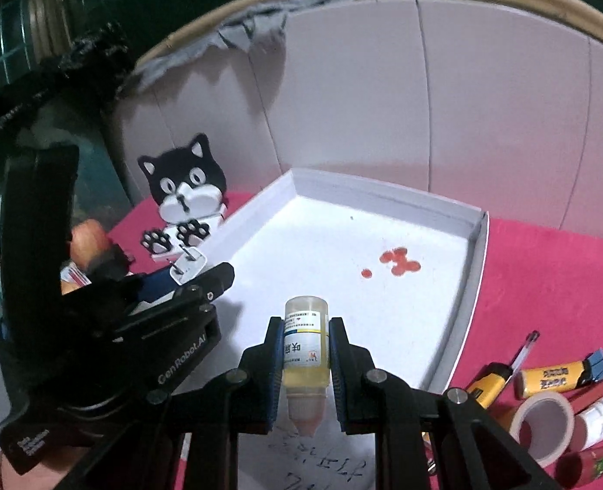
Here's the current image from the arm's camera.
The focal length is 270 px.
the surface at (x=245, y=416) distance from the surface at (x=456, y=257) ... 0.25 meters
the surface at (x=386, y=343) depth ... 0.19 meters
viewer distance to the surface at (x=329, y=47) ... 0.22 meters
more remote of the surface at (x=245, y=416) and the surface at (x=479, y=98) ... the surface at (x=479, y=98)
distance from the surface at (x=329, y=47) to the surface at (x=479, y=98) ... 0.16 meters
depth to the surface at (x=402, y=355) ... 0.18 meters
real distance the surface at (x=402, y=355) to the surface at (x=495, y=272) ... 0.13 meters
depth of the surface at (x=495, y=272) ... 0.21 meters
